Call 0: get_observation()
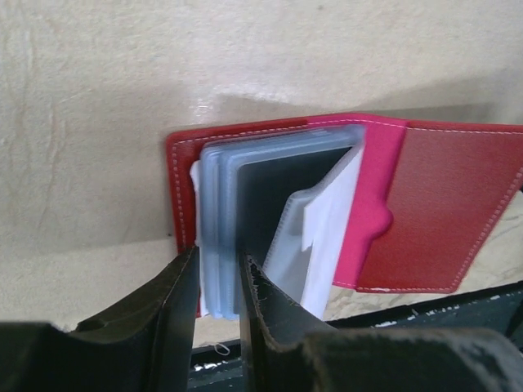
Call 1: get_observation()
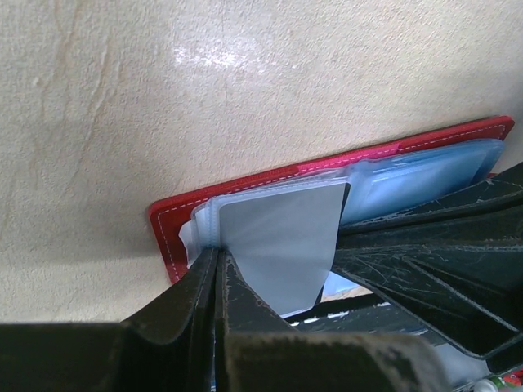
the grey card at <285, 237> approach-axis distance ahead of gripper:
0.8 cm.
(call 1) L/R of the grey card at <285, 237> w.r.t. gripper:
Right.
